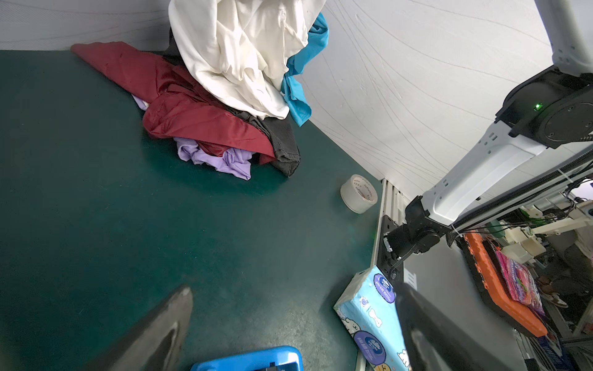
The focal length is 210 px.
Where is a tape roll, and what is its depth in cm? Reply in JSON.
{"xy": [357, 202], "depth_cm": 57.3}
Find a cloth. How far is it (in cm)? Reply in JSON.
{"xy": [293, 91], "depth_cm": 48.8}
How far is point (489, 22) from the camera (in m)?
0.531
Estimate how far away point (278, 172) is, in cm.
50.1
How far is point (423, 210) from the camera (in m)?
0.450
